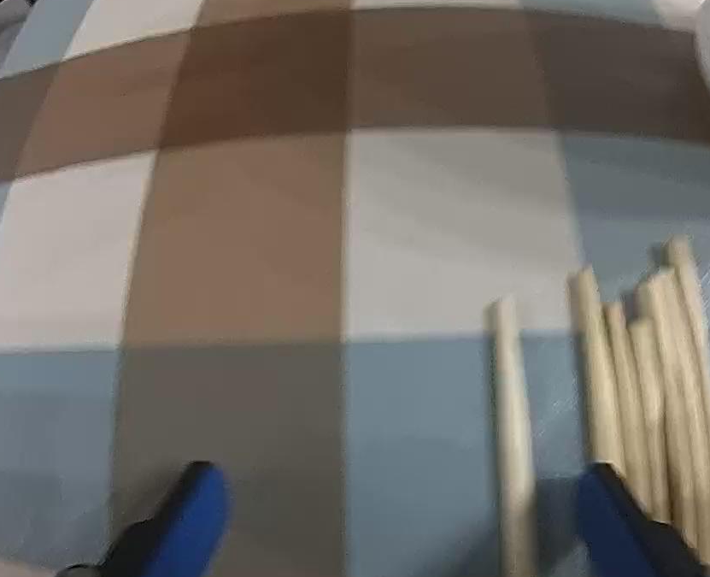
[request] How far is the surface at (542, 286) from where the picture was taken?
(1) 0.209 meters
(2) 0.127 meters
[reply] (2)
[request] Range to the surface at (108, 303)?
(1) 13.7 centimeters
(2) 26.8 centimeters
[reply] (1)
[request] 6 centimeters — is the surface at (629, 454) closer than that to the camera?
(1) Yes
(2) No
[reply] (2)
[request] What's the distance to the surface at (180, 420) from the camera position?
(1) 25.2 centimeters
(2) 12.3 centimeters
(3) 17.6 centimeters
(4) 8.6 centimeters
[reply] (2)
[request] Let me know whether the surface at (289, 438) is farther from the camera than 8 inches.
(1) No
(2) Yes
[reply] (1)
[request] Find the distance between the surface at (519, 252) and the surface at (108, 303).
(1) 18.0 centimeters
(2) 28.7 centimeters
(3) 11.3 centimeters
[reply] (3)
